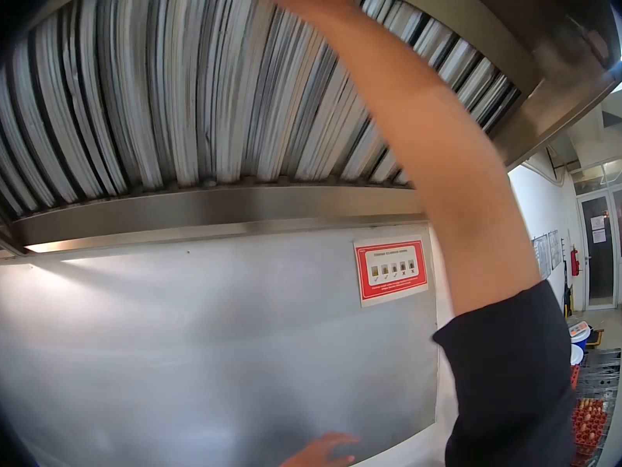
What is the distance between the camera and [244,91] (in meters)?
0.362

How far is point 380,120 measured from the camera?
16.5cm

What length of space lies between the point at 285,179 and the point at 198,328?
495 mm

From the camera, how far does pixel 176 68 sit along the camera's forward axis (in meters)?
0.276

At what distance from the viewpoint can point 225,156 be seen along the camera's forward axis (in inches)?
18.18

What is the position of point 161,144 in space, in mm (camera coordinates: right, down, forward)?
(-302, -178, 389)

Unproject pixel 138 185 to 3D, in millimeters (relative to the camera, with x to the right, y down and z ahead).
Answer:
(-411, -113, 449)

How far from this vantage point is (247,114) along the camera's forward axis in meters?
0.408

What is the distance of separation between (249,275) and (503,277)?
61.4 centimetres

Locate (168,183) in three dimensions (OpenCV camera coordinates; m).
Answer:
(-0.324, -0.114, 0.463)

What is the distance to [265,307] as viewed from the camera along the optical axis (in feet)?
2.179

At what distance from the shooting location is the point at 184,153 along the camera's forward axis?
1.345 feet

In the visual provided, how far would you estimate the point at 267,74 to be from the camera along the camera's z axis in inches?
13.63

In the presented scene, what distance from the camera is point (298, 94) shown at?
395 mm
